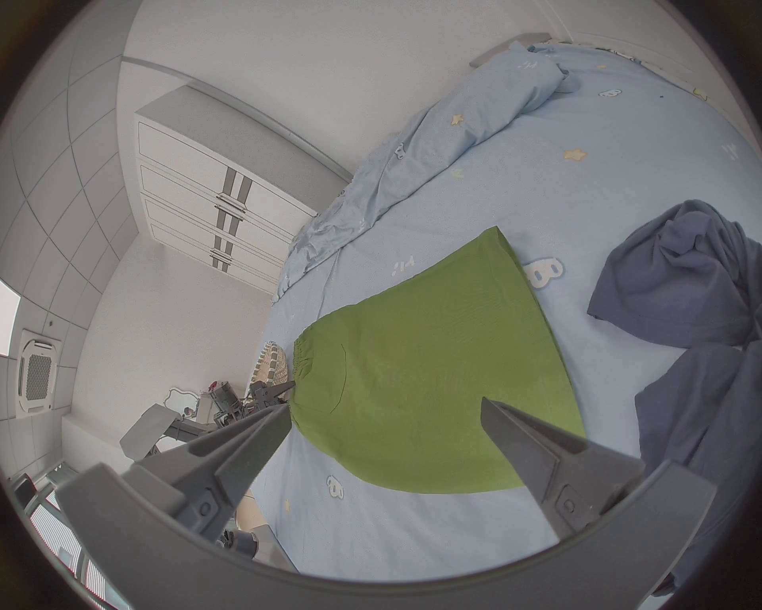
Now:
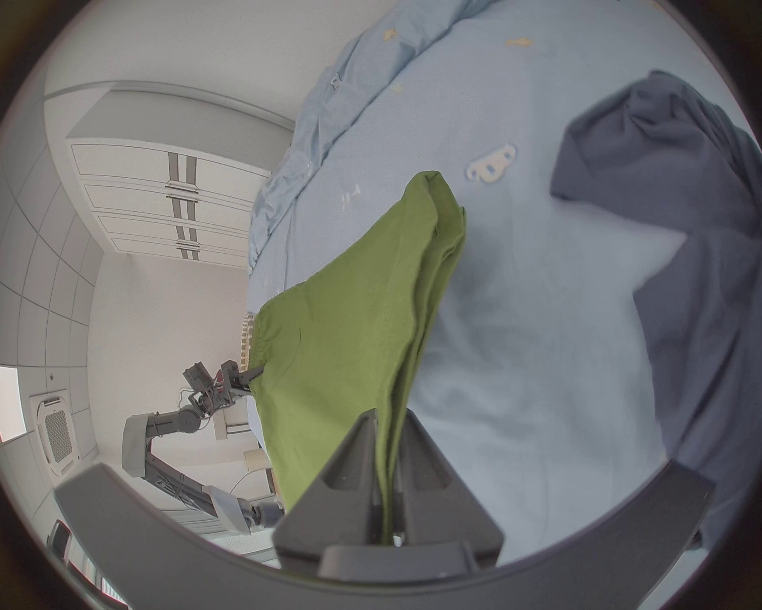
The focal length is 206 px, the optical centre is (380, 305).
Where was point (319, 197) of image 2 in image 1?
[368, 256]
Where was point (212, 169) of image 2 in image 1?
[264, 195]
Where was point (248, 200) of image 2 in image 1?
[290, 233]
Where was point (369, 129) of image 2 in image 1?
[427, 206]
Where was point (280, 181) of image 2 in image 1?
[329, 228]
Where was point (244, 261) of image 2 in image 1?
[273, 287]
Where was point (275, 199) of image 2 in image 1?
[320, 243]
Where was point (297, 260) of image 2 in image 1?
[334, 308]
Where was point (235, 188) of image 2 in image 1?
[281, 218]
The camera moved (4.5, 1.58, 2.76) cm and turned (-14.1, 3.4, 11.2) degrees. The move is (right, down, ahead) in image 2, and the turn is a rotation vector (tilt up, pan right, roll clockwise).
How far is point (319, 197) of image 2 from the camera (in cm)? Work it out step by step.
Same point in image 1: (368, 256)
Lens distortion: too large to triangulate
Depth ≈ 41.7 cm
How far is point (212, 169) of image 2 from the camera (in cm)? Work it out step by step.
Same point in image 1: (264, 195)
Lens distortion: too large to triangulate
Depth ≈ 85.6 cm
